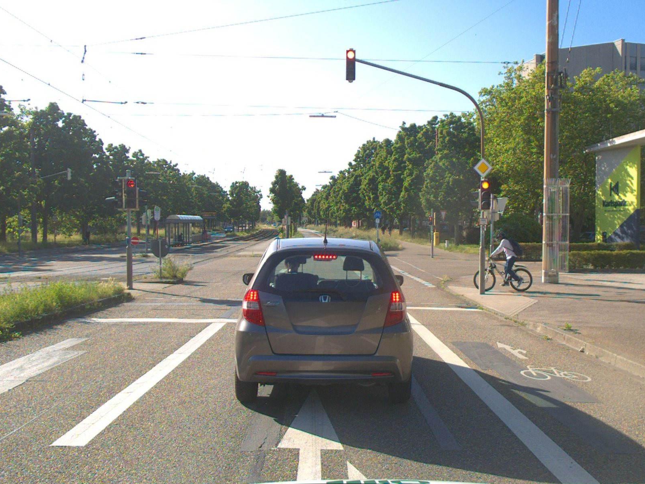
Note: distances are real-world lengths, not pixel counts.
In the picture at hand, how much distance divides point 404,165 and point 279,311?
71.7m

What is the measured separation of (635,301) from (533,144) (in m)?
41.2

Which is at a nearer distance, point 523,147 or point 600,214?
point 600,214

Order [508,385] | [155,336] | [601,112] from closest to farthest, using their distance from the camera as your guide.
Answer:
[508,385] < [155,336] < [601,112]

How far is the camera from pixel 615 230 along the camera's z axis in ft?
165

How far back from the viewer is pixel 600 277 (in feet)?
83.6

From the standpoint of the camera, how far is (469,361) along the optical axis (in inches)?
330

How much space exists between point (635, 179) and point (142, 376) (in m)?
48.3

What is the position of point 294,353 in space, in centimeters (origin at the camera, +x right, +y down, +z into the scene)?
(-25, 93, 570)

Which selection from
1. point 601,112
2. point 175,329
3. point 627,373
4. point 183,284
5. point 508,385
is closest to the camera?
point 508,385

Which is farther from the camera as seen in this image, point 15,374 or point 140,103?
point 140,103

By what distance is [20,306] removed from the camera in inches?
431

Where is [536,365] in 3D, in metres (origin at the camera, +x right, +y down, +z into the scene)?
(2.74, 1.50, 8.25)

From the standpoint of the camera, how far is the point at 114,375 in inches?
289

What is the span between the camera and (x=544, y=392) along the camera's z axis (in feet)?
21.9

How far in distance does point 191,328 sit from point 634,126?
52634 mm

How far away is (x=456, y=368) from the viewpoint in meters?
7.91

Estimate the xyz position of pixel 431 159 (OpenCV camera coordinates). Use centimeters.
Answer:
(959, -692, 5722)

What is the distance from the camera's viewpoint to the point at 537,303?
51.8ft

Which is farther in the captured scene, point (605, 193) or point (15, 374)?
point (605, 193)

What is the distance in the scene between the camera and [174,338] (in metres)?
10.1

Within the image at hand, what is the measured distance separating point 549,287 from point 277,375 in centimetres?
1635

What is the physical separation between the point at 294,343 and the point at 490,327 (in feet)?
23.1
